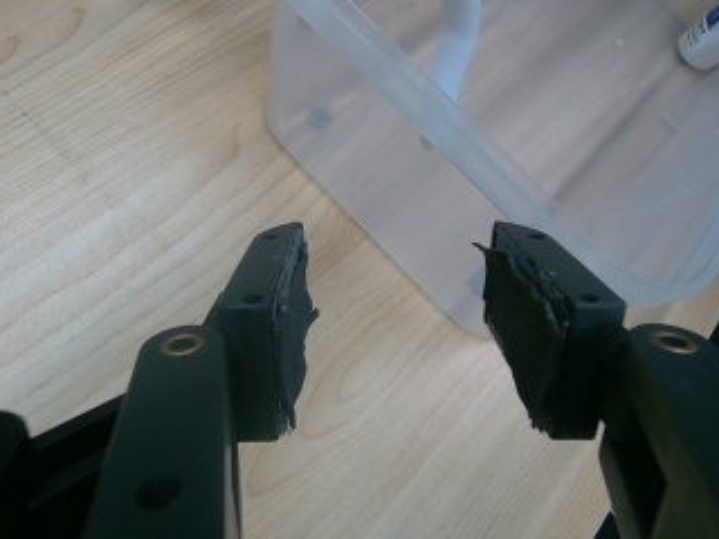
nearest pick (the spot at pixel <383, 517>, the spot at pixel <149, 90>)	spot at pixel <383, 517>
nearest pick (the spot at pixel <605, 302>, the spot at pixel <387, 299>)	spot at pixel <605, 302>
depth of the spot at pixel <102, 355> (cm)	19.5
the spot at pixel <102, 355>–the spot at pixel <605, 302> distance (cm)	18.7
the spot at pixel <167, 239> camera distance (cm)	21.6
camera range to the spot at pixel <203, 221> (cm)	22.2
the spot at pixel <167, 239> / the spot at pixel <387, 299> distance (cm)	10.3
